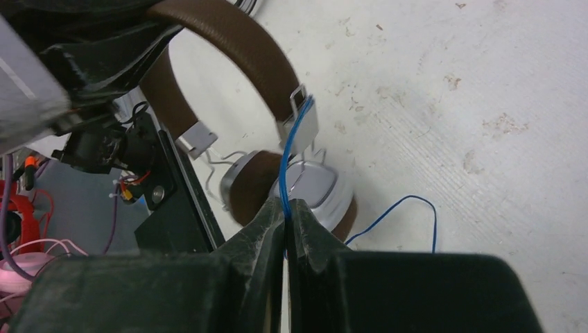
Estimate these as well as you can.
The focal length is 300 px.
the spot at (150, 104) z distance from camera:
0.259m
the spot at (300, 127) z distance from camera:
0.188m
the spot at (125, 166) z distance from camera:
0.502m
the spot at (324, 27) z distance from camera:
0.431m
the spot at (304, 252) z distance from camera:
0.079m
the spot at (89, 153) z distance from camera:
0.432m
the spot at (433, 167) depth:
0.317m
